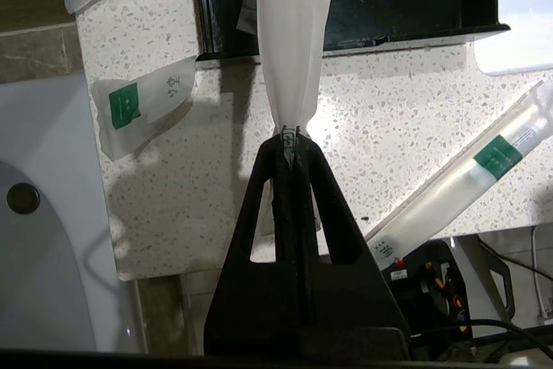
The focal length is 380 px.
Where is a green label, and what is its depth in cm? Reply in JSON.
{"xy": [499, 156], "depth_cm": 29.7}
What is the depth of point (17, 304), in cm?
93.6
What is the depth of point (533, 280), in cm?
116.7
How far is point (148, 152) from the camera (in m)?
0.308
